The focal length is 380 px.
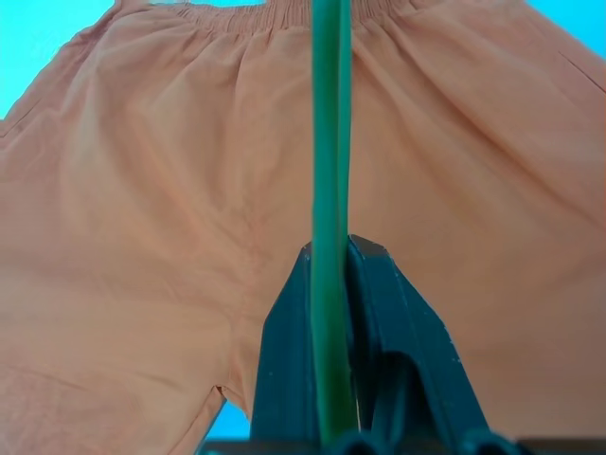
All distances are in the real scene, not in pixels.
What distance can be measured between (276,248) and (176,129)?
11.3cm

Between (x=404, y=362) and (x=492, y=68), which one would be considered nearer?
(x=404, y=362)

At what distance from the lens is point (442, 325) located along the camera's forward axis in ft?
0.219

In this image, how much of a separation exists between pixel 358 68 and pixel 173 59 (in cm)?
13.9

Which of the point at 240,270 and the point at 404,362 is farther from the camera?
the point at 240,270

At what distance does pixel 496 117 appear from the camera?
0.209 metres

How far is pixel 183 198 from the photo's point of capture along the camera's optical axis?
0.247 m

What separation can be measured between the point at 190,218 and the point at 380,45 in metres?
0.162

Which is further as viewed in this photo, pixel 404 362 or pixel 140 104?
pixel 140 104

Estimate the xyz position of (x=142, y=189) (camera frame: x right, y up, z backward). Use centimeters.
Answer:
(-11.0, 2.7, -26.0)

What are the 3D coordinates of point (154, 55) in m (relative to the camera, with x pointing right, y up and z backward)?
(-0.110, 0.130, -0.281)

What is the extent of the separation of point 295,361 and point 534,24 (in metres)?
0.239

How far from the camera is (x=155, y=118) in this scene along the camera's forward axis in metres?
0.266

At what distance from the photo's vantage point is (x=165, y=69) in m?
0.277

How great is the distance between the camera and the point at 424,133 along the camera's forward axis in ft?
0.713

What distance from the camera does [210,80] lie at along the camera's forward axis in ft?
0.847

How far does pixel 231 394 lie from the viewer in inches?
8.45

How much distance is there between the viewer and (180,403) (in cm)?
22.2

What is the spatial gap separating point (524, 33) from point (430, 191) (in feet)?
0.340

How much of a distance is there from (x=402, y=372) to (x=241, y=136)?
0.679 ft

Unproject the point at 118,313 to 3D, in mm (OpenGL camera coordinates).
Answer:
(-120, -56, -246)
